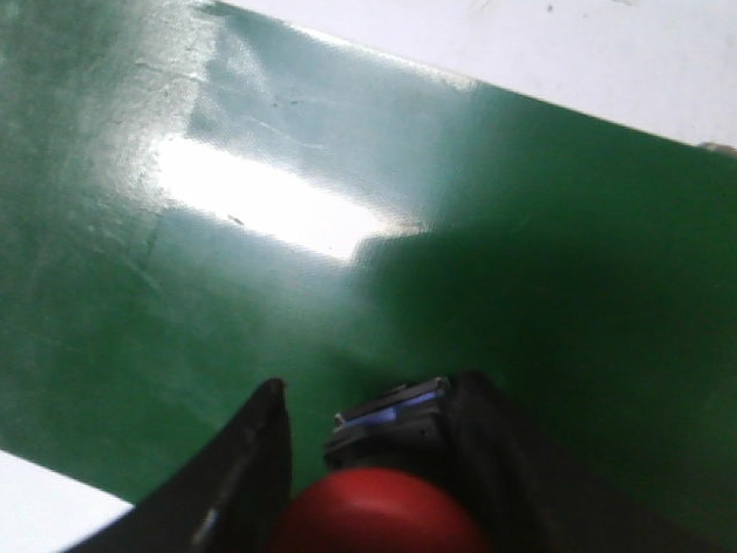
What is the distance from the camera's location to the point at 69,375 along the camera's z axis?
0.172 m

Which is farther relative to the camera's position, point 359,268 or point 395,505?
point 359,268

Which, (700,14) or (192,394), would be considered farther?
(700,14)

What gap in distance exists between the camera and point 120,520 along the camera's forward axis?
7.0 centimetres

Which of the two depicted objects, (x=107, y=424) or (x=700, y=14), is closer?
(x=107, y=424)

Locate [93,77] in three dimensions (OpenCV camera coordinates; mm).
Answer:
(-80, -58, 169)

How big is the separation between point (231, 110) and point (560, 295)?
0.106 m

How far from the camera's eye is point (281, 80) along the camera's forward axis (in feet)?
0.534

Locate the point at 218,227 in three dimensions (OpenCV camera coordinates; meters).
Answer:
(-0.043, -0.014, 0.166)

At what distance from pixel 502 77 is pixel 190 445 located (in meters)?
0.172

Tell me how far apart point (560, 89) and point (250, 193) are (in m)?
0.131

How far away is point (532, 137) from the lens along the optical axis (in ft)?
0.514

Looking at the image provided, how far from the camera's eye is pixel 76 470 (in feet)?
0.566

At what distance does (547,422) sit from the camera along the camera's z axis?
15.9 cm

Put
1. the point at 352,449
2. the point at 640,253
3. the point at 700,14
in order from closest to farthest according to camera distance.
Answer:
1. the point at 352,449
2. the point at 640,253
3. the point at 700,14

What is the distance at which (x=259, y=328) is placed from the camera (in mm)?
166

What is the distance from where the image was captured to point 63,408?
0.565 feet

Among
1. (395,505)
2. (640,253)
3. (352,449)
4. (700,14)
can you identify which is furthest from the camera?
(700,14)

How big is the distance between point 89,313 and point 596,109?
0.627ft

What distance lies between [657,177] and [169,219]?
0.135 meters

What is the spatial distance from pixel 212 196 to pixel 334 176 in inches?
1.41

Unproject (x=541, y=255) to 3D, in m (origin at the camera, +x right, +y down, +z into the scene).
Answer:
(0.047, -0.006, 0.157)

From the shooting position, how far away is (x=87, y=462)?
172 millimetres
